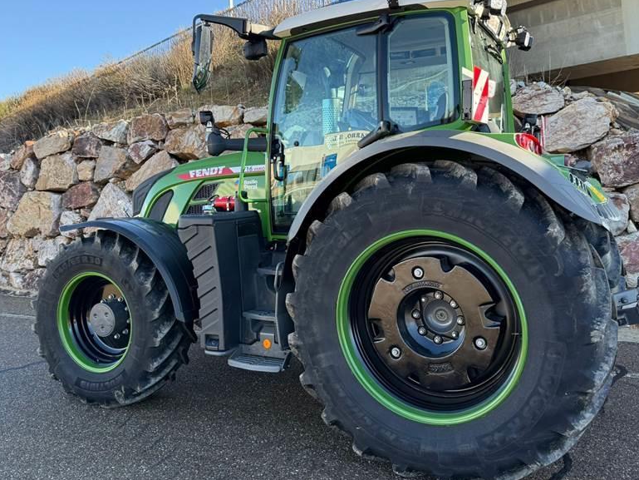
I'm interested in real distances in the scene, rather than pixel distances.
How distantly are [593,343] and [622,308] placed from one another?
0.90 metres

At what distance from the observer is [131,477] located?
8.81 feet

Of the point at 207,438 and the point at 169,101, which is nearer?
the point at 207,438

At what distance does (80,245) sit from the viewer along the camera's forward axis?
11.8 feet

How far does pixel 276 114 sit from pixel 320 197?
845mm

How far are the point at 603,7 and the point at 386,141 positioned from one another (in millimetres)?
7517

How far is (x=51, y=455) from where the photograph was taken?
9.57 feet

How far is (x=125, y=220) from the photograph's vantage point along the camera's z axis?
3662 millimetres

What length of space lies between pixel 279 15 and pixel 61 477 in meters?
10.4

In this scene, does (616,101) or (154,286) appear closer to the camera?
(154,286)

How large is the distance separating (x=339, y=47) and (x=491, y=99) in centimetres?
106

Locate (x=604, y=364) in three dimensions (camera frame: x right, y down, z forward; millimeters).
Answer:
(1141, 496, 2259)

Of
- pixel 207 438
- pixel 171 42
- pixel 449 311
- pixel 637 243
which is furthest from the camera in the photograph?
pixel 171 42

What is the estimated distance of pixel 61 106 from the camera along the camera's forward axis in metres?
13.1

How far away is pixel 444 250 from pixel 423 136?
56 centimetres

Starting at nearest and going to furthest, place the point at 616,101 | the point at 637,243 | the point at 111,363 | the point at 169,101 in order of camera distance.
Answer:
the point at 111,363 → the point at 637,243 → the point at 616,101 → the point at 169,101

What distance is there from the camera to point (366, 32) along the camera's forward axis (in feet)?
9.99

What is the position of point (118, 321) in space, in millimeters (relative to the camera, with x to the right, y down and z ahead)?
(-1346, 542, 3620)

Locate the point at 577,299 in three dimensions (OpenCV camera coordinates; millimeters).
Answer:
(1029, 236, 2236)

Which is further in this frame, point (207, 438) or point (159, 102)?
point (159, 102)

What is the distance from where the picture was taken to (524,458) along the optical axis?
7.57 ft

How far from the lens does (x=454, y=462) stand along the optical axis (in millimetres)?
2406

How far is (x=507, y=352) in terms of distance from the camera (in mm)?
2494
